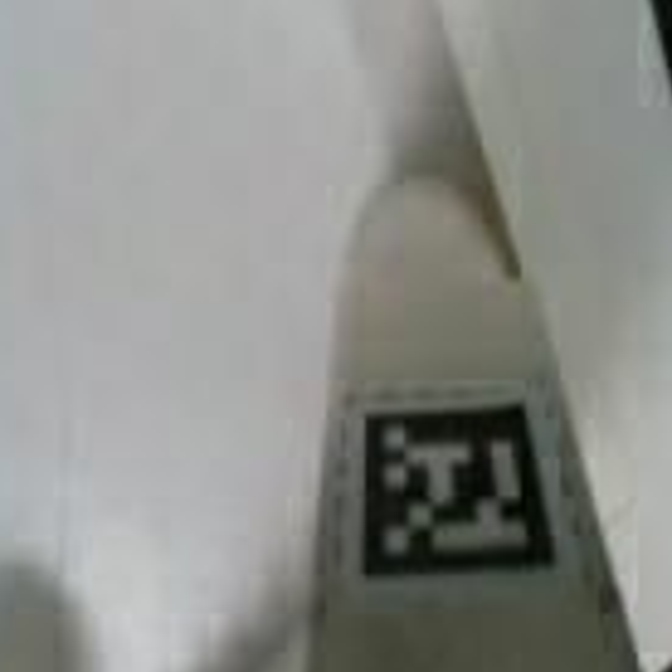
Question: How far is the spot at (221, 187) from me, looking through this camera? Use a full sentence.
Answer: The spot at (221, 187) sits 14.8 centimeters from the camera.

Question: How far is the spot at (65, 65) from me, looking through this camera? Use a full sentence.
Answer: The spot at (65, 65) sits 14.5 centimeters from the camera.

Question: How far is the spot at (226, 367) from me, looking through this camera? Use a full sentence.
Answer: The spot at (226, 367) sits 15.5 centimeters from the camera.

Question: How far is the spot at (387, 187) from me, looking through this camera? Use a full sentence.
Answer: The spot at (387, 187) sits 14.6 centimeters from the camera.

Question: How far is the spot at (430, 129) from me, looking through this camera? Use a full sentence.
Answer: The spot at (430, 129) sits 14.4 centimeters from the camera.

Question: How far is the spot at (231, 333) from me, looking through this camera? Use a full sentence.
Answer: The spot at (231, 333) sits 15.4 centimeters from the camera.

